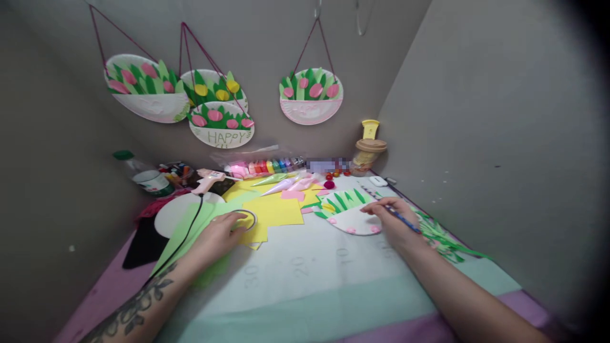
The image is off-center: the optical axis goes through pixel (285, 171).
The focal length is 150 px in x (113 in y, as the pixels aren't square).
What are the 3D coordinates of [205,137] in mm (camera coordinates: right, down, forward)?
(-235, -134, 440)

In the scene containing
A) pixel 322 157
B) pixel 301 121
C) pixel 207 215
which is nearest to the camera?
pixel 207 215

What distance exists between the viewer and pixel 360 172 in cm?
56.2

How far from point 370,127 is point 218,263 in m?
0.660

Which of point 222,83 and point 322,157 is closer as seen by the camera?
point 222,83

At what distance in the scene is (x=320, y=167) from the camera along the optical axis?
0.627 metres

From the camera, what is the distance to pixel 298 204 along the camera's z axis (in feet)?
1.473

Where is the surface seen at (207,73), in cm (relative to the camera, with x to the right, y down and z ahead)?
(-18.2, -30.3, 34.8)

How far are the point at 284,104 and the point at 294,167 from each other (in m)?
0.279

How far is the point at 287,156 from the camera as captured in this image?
590 mm

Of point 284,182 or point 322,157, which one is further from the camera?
point 322,157

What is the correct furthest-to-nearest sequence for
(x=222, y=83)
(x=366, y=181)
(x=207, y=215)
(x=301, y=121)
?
(x=366, y=181) > (x=301, y=121) > (x=207, y=215) > (x=222, y=83)

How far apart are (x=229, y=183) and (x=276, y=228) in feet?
0.833

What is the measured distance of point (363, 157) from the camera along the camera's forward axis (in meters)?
0.506

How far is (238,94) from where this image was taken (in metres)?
0.391

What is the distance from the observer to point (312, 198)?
46.7 centimetres

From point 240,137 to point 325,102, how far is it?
11.16 inches

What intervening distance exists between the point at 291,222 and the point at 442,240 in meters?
0.359

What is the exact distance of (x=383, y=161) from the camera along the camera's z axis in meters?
0.526

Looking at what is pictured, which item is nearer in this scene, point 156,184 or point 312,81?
point 312,81

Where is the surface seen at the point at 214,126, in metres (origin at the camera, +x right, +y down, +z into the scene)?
(-0.202, -0.174, 0.428)

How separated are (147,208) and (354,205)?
0.581 metres

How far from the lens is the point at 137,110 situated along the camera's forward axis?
0.380 metres
